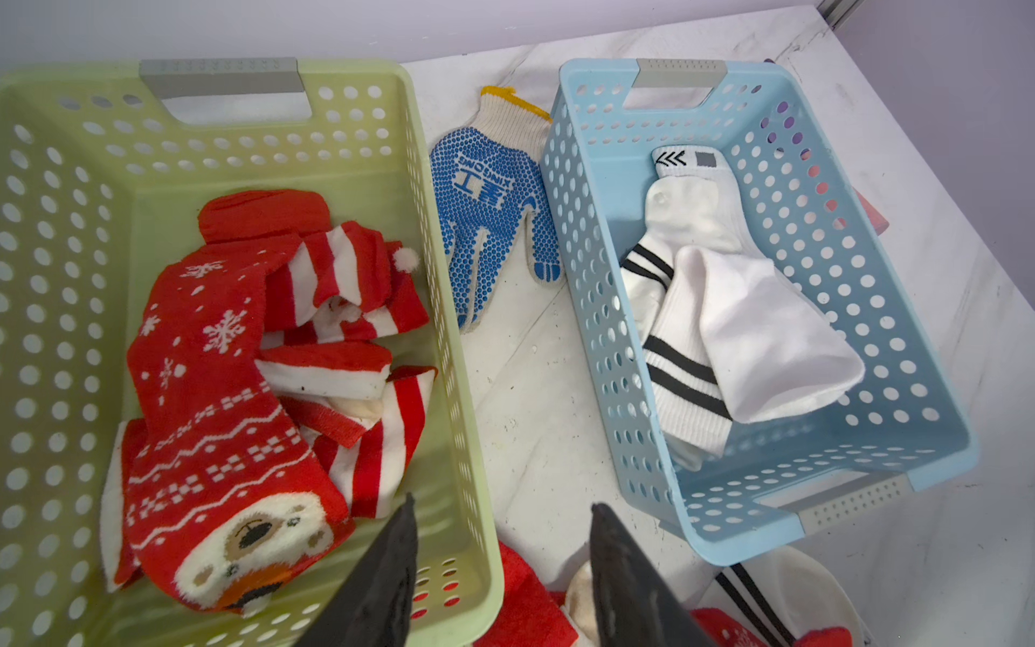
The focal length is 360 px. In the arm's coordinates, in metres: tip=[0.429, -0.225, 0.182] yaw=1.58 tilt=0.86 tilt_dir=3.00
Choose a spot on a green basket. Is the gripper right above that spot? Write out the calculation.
Green basket: pixel (109, 173)
Where the gripper would land: (481, 501)
Offset right in the image ≈ -0.243 m
Offset up in the image ≈ 0.182 m
Image right, in the arm's axes = (cos(yaw), sin(yaw)) = (cos(1.58), sin(1.58)) = (-0.009, 1.000)
Image up, in the arm's axes = (-sin(yaw), cos(yaw)) = (-1.000, -0.009)
Move = offset right * image right + offset up * image up = -0.243 * (-0.009, 1.000) + 0.182 * (-1.000, -0.009) = (-0.180, -0.245) m
Goal = tip + move = (0.429, -0.225) + (-0.180, -0.245) = (0.249, -0.470) m
Distance to move = sqrt((-0.180)^2 + (-0.245)^2) = 0.304 m
Lined up (within 0.02 m)? 0.304 >= 0.02, so no
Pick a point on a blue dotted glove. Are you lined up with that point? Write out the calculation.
Blue dotted glove: pixel (490, 192)
Where the gripper would land: (481, 501)
Offset right in the image ≈ 0.008 m
Offset up in the image ≈ 0.216 m
Image right, in the arm's axes = (cos(yaw), sin(yaw)) = (cos(1.58), sin(1.58)) = (-0.009, 1.000)
Image up, in the arm's axes = (-sin(yaw), cos(yaw)) = (-1.000, -0.009)
Move = offset right * image right + offset up * image up = 0.008 * (-0.009, 1.000) + 0.216 * (-1.000, -0.009) = (-0.216, 0.006) m
Goal = tip + move = (0.429, -0.225) + (-0.216, 0.006) = (0.213, -0.219) m
Distance to move = sqrt((-0.216)^2 + 0.006^2) = 0.216 m
Lined up (within 0.02 m)? 0.216 >= 0.02, so no
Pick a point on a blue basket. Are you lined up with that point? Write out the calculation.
Blue basket: pixel (896, 432)
Where the gripper would land: (481, 501)
Offset right in the image ≈ 0.294 m
Offset up in the image ≈ 0.035 m
Image right, in the arm's axes = (cos(yaw), sin(yaw)) = (cos(1.58), sin(1.58)) = (-0.009, 1.000)
Image up, in the arm's axes = (-sin(yaw), cos(yaw)) = (-1.000, -0.009)
Move = offset right * image right + offset up * image up = 0.294 * (-0.009, 1.000) + 0.035 * (-1.000, -0.009) = (-0.038, 0.294) m
Goal = tip + move = (0.429, -0.225) + (-0.038, 0.294) = (0.391, 0.069) m
Distance to move = sqrt((-0.038)^2 + 0.294^2) = 0.296 m
Lined up (within 0.02 m)? 0.296 >= 0.02, so no
